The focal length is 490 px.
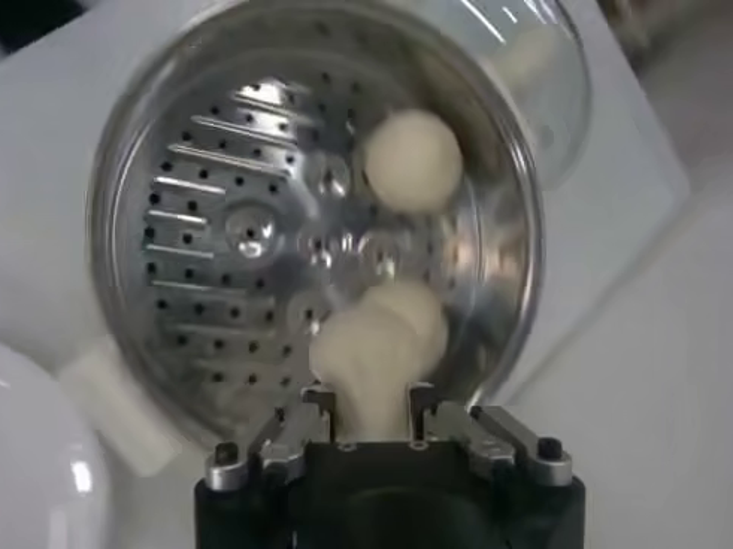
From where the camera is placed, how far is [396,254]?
0.392 m

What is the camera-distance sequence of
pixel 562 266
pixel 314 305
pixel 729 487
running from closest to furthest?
pixel 314 305 → pixel 729 487 → pixel 562 266

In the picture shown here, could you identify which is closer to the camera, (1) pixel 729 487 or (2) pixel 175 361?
(2) pixel 175 361

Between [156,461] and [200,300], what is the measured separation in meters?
0.110

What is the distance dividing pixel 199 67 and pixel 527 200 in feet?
0.796

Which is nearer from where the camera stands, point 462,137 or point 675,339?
point 462,137

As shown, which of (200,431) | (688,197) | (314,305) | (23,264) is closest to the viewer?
(200,431)

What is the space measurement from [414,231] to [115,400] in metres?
0.241

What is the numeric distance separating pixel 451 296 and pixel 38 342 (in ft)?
1.187

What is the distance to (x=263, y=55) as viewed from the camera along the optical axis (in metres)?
0.334

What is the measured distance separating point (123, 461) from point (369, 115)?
379mm

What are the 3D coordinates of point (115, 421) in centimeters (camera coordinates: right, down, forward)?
(-14.4, 8.4, 27.3)

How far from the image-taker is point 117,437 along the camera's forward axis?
0.275 meters

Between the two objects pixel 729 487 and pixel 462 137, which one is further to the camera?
pixel 729 487

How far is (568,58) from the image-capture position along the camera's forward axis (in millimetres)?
651

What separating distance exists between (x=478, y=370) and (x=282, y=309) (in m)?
0.150

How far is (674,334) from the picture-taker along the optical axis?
1.846 ft

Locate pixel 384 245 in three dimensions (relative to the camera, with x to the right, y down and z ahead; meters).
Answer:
(0.014, -0.023, 0.389)

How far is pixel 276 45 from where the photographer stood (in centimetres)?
33.1

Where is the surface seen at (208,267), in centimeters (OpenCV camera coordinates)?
(-11.2, -0.5, 34.4)

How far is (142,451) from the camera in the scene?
0.277 meters

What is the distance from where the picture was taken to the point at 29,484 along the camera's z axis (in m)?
0.407

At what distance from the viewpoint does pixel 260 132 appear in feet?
1.163
